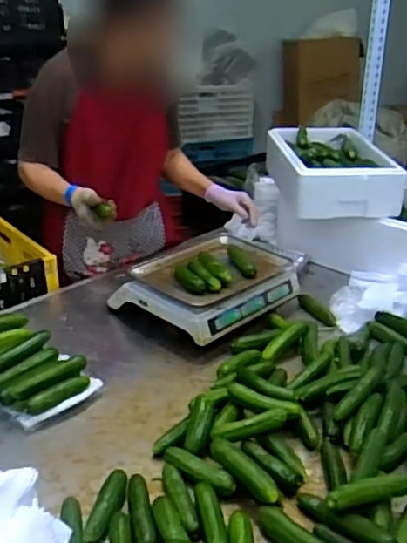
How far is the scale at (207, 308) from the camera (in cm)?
141.2
